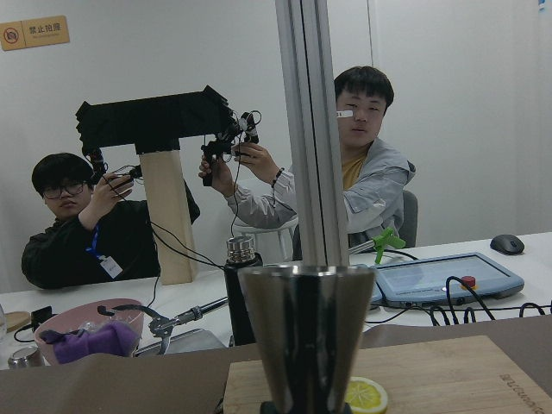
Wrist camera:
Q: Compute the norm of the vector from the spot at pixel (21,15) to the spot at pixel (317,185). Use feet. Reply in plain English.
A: Just about 8.4 ft.
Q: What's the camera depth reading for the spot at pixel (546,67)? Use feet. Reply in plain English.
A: The camera is 6.8 ft from the spot at pixel (546,67).
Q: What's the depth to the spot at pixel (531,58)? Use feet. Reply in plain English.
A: Close to 7.1 ft.
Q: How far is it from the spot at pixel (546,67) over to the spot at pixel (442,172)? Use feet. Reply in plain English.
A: About 2.4 ft, straight-line.
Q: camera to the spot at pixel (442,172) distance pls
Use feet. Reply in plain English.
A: 8.0 ft, roughly.
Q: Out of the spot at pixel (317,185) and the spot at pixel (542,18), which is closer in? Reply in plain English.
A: the spot at pixel (317,185)
